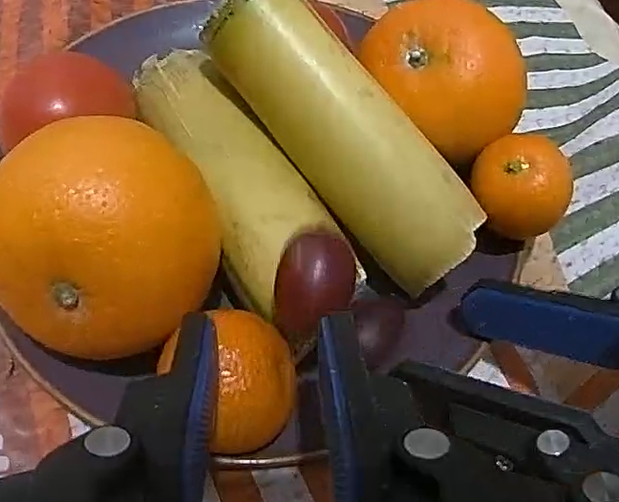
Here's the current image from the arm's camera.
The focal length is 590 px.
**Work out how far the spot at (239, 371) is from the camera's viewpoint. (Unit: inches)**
Around 5.4 in.

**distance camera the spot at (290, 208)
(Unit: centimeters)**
17.0 cm or so.

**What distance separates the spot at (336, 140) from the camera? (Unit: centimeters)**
It's roughly 16.7 cm from the lens.

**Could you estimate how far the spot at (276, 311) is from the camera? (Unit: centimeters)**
The spot at (276, 311) sits about 15.1 cm away.

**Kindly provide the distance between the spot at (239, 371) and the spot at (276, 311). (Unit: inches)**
About 0.8 in apart.

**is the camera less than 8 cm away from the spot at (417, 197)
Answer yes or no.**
no

